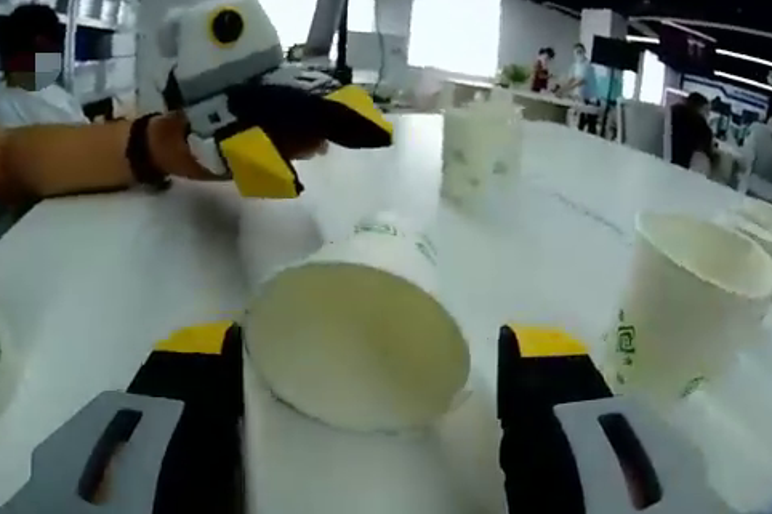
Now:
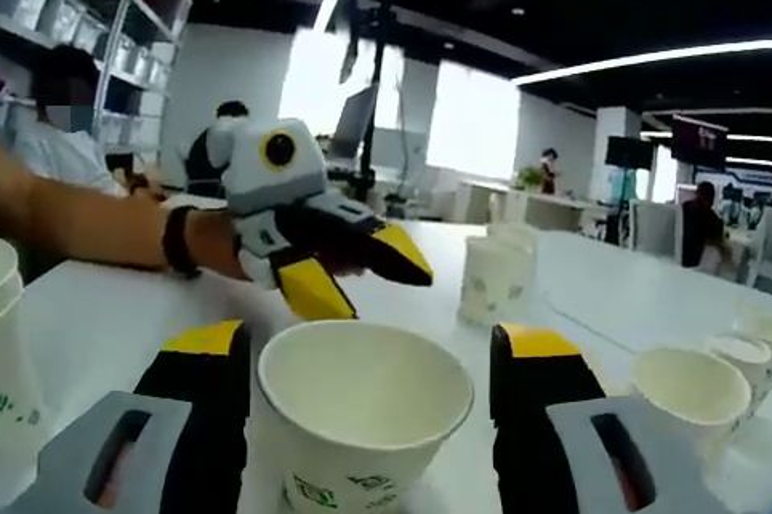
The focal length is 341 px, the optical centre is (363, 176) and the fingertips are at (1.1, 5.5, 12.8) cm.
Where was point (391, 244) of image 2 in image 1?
[346, 103]
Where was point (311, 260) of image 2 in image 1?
[255, 129]
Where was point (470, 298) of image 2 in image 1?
[450, 173]
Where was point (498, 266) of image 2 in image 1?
[479, 138]
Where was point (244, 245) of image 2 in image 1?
[192, 130]
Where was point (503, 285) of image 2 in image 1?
[486, 160]
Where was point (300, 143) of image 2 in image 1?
[249, 17]
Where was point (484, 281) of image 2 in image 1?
[464, 152]
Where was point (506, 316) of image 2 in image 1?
[491, 196]
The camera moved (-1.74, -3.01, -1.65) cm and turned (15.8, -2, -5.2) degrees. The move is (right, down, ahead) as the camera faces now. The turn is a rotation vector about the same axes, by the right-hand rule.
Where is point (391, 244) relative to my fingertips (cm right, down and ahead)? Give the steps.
Same point in image 1: (346, 103)
Lens distortion: small
Corrected for the turn = (346, 103) rotated by (-15.8, 2, 5.2) degrees = (361, 197)
Shift in y = 197 − 244 = -47 px
Pixels from centre = 197 − 176 = 21 px
Depth = (focal length × move down − pixels from centre × move ahead) ÷ shift = (341 × (-3.01) − 21 × (-1.65)) ÷ (-47) = (-1026.41 − (-34.65)) ÷ (-47) = -991.76 ÷ (-47) = 21.1 cm
Right of the camera = (x − centre x) × depth ÷ focal length = (391 − 363) × 21.1 ÷ 341 = 1.7 cm
Down from the camera = (y − centre y) × depth ÷ focal length = (244 − 176) × 21.1 ÷ 341 = 4.2 cm
Offset = (right, down, depth) − fingertips = (1.7, 4.2, 21.1) − (1.1, 5.5, 12.8) = (0.6, -1.3, 8.3) cm
Between the fingers? no
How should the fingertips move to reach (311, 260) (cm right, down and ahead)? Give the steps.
Same point in image 1: (255, 129)
Lens distortion: too large to triangulate
Estimated depth ≈ 19.6 cm
Right of the camera ≈ -3.1 cm
Down from the camera ≈ 5.0 cm
Offset = (right, down, depth) − fingertips = (-3.1, 5.0, 19.6) − (1.1, 5.5, 12.8) = (-4.2, -0.5, 6.8) cm
Between the fingers? no
